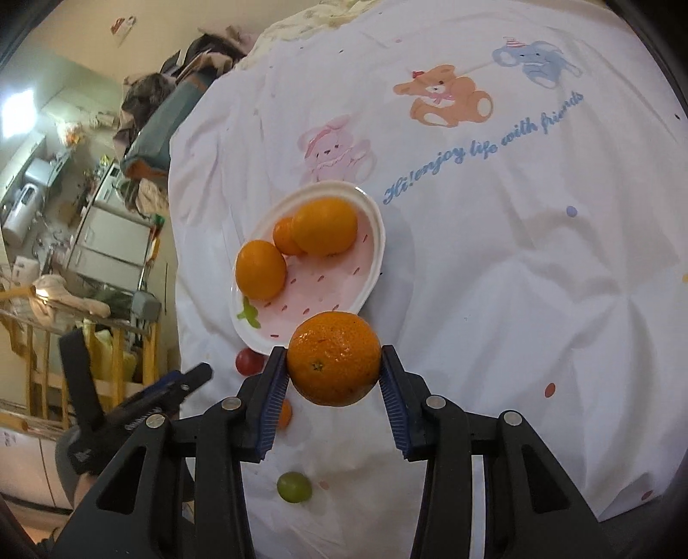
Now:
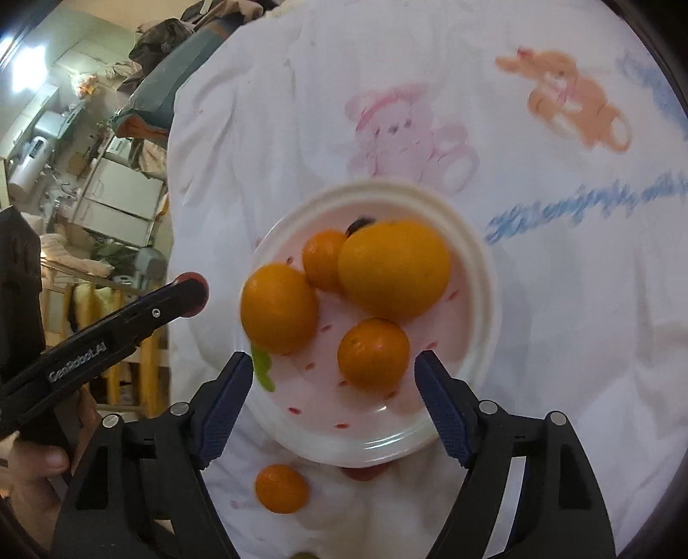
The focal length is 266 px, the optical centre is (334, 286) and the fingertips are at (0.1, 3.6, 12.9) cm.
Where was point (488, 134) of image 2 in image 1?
[383, 140]
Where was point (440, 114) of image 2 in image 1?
[356, 134]
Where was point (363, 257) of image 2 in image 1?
[304, 220]
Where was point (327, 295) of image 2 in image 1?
[291, 258]
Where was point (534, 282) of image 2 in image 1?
[412, 217]
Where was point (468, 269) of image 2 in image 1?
[371, 220]
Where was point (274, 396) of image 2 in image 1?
[261, 331]
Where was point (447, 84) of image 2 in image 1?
[361, 113]
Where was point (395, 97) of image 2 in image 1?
[329, 129]
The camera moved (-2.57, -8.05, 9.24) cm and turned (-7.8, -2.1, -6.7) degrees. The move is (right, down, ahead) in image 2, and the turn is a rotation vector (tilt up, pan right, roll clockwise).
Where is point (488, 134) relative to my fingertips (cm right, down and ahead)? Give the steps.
In image 1: (383, 140)
Lens distortion: too large to triangulate
Depth ≈ 14.5 cm
Right of the camera ≈ 11.2 cm
Down from the camera ≈ -11.0 cm
From the fingertips = (right, down, depth) - fingertips = (11.2, -11.0, 14.5) - (0.1, 3.6, 12.9) = (11.1, -14.6, 1.6) cm
Between the fingers? no
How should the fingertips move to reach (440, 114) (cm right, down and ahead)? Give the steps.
In image 1: (356, 134)
Lens distortion: too large to triangulate
Depth ≈ 17.1 cm
Right of the camera ≈ 8.7 cm
Down from the camera ≈ -14.1 cm
From the fingertips = (right, down, depth) - fingertips = (8.7, -14.1, 17.1) - (0.1, 3.6, 12.9) = (8.6, -17.7, 4.2) cm
Between the fingers? no
